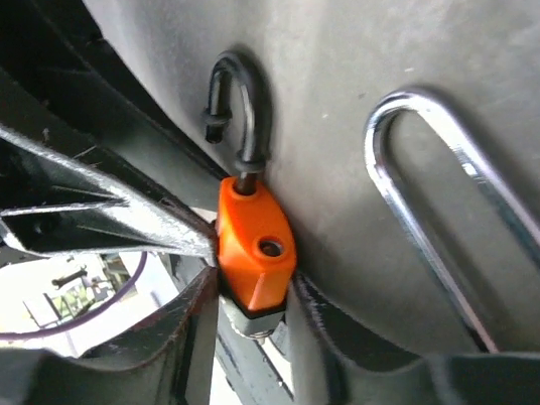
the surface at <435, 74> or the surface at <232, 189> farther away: The surface at <232, 189>
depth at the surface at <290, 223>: 136 mm
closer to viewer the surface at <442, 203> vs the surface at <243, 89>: The surface at <442, 203>
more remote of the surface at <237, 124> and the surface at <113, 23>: The surface at <113, 23>
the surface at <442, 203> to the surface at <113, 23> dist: 229 mm
